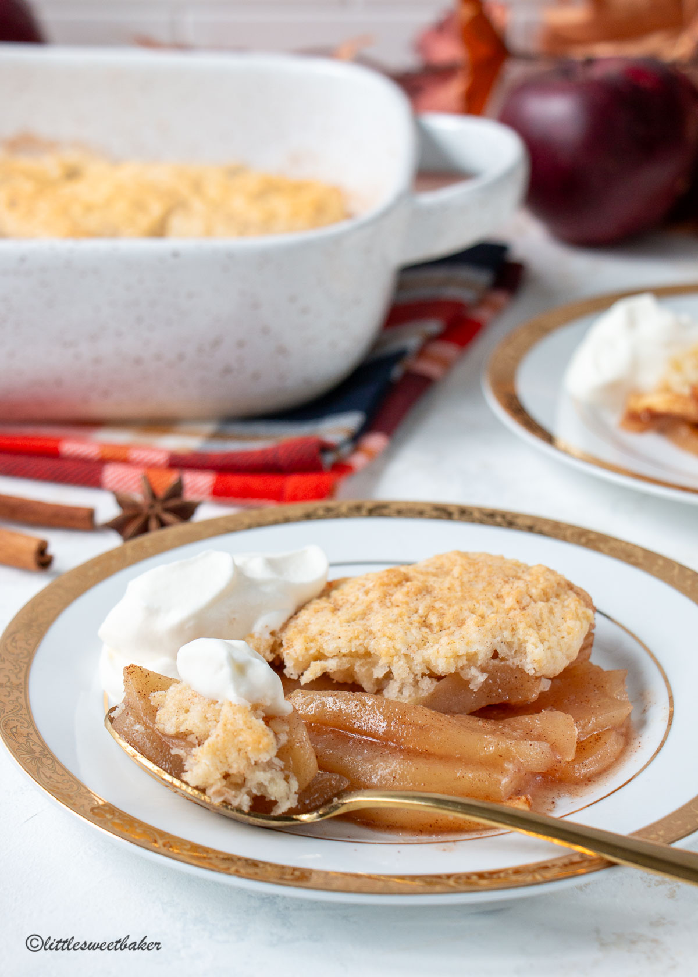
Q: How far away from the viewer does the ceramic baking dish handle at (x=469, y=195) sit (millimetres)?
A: 609 millimetres
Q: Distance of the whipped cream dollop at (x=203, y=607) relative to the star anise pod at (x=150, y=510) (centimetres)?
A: 11.7 centimetres
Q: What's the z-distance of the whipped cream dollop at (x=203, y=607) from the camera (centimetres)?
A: 39.7 centimetres
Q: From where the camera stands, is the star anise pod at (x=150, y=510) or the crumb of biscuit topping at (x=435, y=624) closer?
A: The crumb of biscuit topping
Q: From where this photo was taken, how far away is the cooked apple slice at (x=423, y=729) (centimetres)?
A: 37.7 centimetres
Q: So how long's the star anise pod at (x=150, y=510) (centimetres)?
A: 3.2 centimetres
